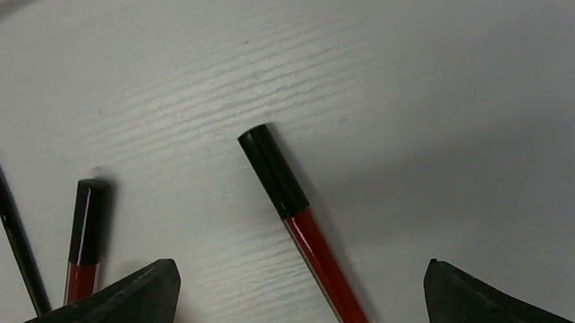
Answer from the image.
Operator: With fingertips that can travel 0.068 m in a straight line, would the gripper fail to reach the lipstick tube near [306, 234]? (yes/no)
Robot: No
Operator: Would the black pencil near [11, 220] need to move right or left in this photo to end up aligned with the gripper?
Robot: Right
